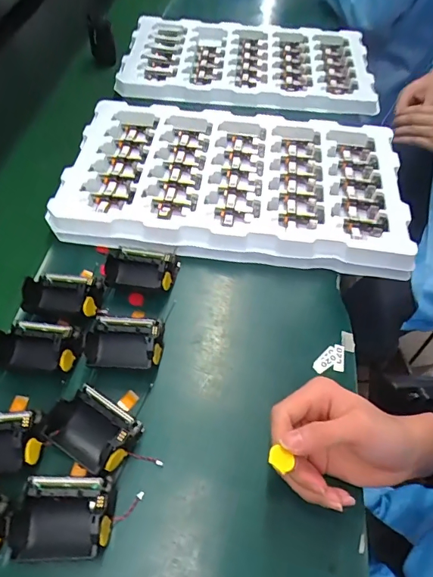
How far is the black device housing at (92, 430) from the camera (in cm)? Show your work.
Edges: (57, 403), (126, 457)
Real size ≈ 7.7 cm
Apparent size = √((126 − 57)² + (457 − 403)²) = 88 px
Focal length ≈ 420 px
Distance from the camera = focal length × real size ÷ apparent size = 420 × 7.7 ÷ 88 = 36.8 cm
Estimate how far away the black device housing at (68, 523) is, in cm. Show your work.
Edges: (10, 518), (113, 518)
Real size ≈ 8.0 cm
Apparent size = 113 − 10 = 103 px
Distance from the camera = focal length × real size ÷ apparent size = 420 × 8.0 ÷ 103 = 32.6 cm
